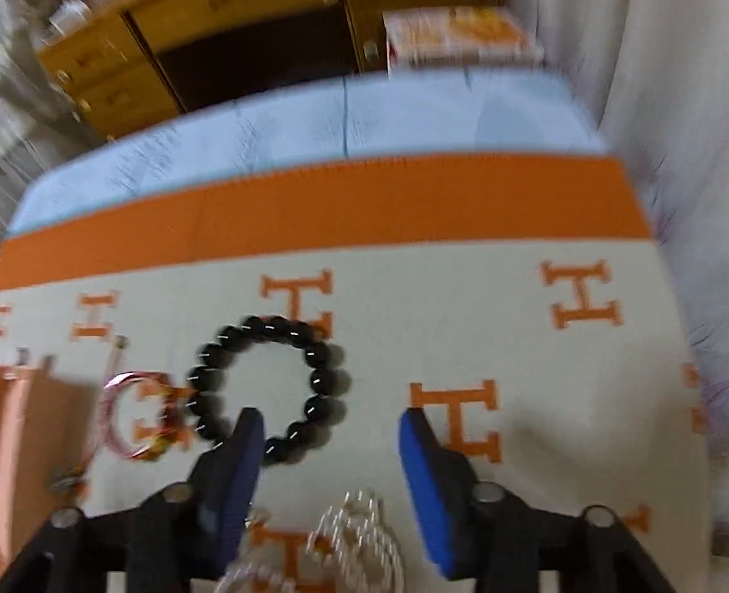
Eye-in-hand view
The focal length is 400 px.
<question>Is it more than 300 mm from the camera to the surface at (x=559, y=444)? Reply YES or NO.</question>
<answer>NO</answer>
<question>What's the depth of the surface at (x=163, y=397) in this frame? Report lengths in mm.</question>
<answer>217</answer>
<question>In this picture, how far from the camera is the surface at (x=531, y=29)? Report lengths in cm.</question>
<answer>60.1</answer>
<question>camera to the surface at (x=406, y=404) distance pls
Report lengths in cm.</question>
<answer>19.8</answer>
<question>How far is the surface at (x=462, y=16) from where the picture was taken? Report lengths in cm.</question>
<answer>58.1</answer>
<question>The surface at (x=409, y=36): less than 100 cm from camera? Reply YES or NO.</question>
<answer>YES</answer>
